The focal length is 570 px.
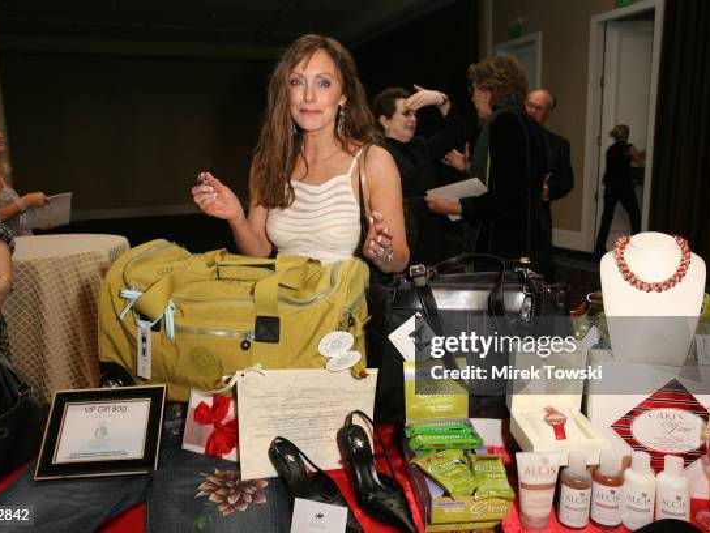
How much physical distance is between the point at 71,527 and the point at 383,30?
9.10 metres

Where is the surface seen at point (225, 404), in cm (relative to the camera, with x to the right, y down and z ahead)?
(-24, 25, 103)

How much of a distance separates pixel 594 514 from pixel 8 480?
978 millimetres

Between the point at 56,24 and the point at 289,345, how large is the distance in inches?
404

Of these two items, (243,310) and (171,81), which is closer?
(243,310)

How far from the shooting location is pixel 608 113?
18.3ft

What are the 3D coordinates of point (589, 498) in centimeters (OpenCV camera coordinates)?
(34, 34, 84)

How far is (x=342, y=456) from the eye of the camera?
39.2 inches

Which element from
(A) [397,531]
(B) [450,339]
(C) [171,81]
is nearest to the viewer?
(A) [397,531]

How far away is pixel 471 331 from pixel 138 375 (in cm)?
68

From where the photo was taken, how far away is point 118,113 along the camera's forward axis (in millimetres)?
11007

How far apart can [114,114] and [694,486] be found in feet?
38.8

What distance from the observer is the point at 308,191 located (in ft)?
5.03

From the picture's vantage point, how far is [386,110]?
8.31 feet

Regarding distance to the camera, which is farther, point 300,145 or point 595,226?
point 595,226

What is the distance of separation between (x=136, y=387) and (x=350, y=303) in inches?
16.9

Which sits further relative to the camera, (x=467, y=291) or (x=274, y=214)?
(x=274, y=214)

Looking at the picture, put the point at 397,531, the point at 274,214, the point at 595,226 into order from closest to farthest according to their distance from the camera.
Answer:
the point at 397,531, the point at 274,214, the point at 595,226

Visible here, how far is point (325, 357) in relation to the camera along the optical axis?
3.44 ft

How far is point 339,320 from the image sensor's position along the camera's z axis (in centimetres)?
105

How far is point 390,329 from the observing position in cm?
103

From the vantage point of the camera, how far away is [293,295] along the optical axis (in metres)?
1.08

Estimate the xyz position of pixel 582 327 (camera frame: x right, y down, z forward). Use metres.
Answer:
(0.44, 0.12, 1.10)
